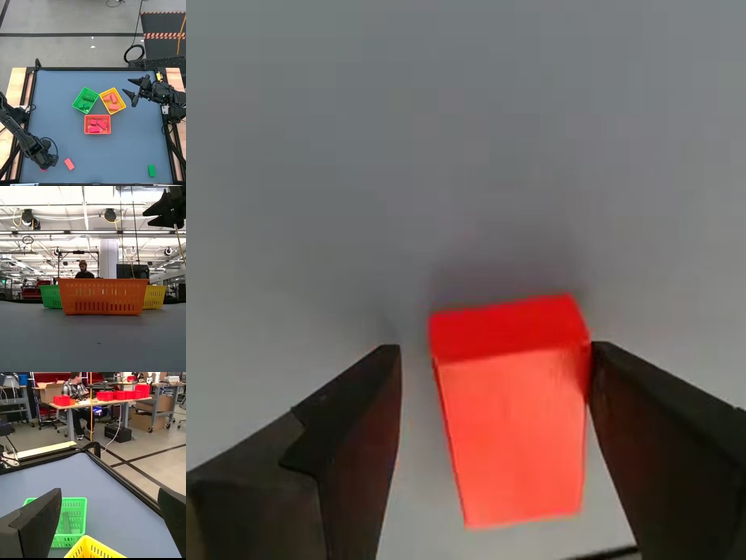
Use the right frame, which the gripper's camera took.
The red block near x=508, y=409 sideways from the fingers: how far? Use millimetres. No need to be exact.
right: 4
